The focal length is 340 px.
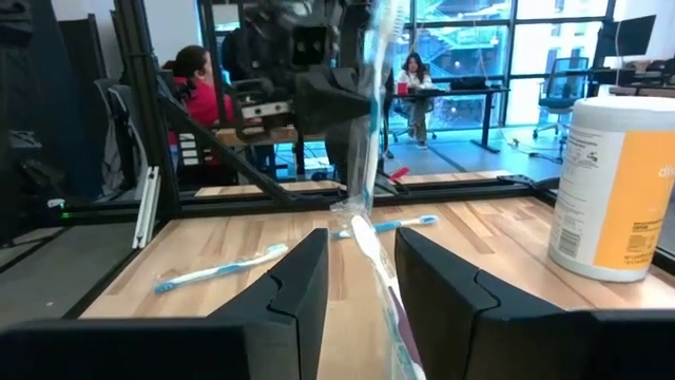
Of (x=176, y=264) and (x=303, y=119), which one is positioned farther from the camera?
(x=176, y=264)

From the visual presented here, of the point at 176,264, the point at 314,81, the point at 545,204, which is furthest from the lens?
the point at 545,204

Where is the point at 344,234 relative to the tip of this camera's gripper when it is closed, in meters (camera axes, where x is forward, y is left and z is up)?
(0.454, -0.003, -0.060)

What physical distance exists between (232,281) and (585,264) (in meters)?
0.45

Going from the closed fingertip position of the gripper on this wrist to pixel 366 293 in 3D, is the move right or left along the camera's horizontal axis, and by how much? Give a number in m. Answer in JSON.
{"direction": "right", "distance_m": 0.027}

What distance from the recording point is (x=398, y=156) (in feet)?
13.79

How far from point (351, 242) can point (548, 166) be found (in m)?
3.75

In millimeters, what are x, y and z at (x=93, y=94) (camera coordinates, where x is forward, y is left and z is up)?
(3043, 2171, 824)

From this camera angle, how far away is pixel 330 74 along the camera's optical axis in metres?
0.32

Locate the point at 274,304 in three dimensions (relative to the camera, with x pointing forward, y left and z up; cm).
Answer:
(6.1, 1.1, -2.1)

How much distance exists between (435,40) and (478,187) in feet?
14.20

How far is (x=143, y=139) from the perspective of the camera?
0.61 meters

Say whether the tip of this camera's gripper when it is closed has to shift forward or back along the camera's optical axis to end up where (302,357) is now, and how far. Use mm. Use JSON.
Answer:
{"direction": "back", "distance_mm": 45}

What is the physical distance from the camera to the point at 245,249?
53.5 cm

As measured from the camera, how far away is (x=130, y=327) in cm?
3.5

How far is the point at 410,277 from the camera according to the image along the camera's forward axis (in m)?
0.09

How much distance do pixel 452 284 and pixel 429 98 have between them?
14.449ft

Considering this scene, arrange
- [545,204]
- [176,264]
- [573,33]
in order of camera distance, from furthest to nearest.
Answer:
[573,33] > [545,204] > [176,264]

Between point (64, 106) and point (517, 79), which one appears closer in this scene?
point (64, 106)

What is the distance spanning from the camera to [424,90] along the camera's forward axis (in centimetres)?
412.6

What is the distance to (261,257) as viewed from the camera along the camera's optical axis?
0.51 metres

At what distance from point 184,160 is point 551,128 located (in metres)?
4.68

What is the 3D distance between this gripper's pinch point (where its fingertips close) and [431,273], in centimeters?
3.5

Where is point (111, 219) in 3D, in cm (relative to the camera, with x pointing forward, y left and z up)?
(65.9, 43.4, -6.2)

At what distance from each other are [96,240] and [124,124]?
178.0cm

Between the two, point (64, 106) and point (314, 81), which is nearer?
point (314, 81)

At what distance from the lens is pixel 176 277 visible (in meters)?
0.47
